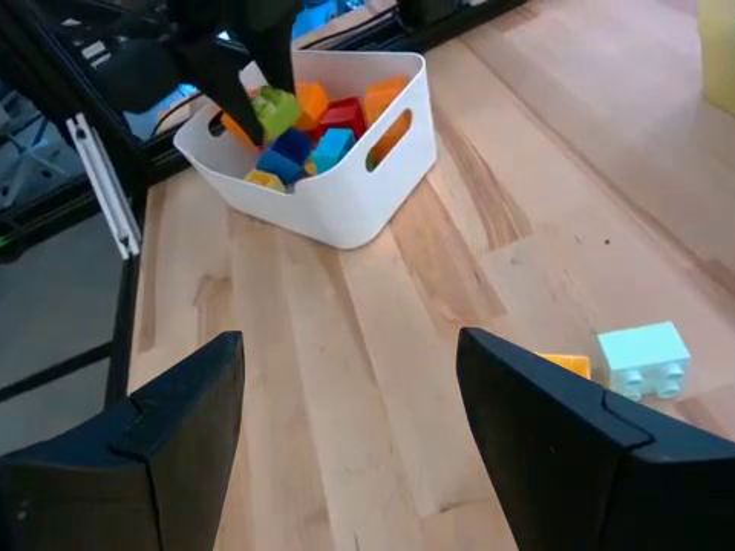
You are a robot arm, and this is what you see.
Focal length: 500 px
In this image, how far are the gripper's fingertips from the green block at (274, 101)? 301 mm.
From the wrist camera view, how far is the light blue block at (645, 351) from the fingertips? 180 mm.
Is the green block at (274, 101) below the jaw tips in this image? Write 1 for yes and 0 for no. 0.
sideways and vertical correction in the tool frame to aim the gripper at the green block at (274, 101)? Left: 40 mm and up: 44 mm.
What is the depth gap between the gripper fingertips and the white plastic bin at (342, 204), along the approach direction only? 234 mm.
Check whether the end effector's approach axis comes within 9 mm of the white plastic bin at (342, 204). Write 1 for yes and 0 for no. 0
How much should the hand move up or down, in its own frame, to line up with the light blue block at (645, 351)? Down: 56 mm.
